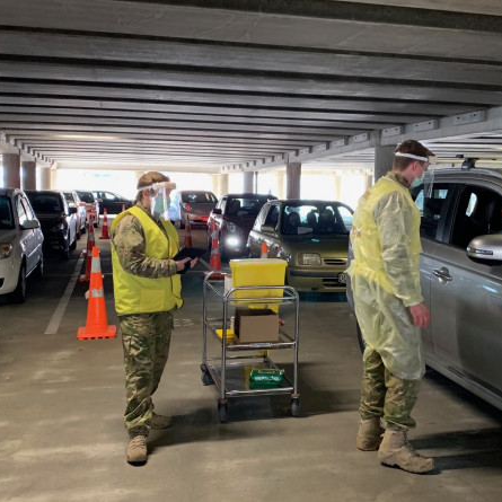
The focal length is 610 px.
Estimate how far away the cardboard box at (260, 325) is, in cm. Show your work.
Opposite edges: (233, 325), (280, 325)
Actual size ~ 37.3 cm
Apparent size = 280 - 233 = 47 px
Distance from the camera = focal length * actual size / apparent size = 610 * 37.3 / 47 = 484.1 cm
